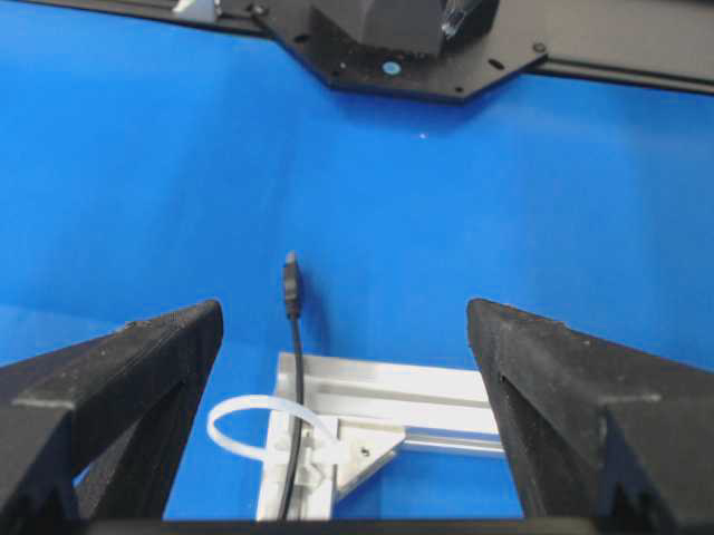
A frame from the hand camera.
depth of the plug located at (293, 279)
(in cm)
About 34.8 centimeters

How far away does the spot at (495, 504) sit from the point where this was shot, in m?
About 0.314 meters

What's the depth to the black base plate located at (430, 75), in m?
About 0.451 meters

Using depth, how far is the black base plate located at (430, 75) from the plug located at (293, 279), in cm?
About 18.0 centimeters

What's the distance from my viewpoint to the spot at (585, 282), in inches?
About 15.2 inches

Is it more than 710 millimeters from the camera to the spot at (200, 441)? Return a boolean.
False

